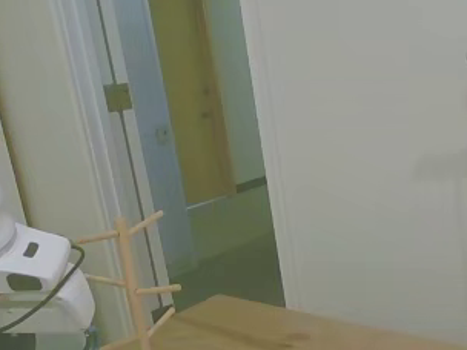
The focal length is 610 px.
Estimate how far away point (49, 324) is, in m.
0.660
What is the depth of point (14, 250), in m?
0.605
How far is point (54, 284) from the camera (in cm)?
62.0
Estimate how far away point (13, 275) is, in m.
0.592
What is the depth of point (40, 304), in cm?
64.2
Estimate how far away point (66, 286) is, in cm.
63.0
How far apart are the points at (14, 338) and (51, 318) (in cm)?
6.7
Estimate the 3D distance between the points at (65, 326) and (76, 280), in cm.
5.6
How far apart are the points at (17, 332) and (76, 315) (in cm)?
8.5
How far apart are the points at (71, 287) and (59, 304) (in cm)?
2.3
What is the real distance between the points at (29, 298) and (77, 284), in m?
0.049
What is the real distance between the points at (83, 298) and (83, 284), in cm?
1.5
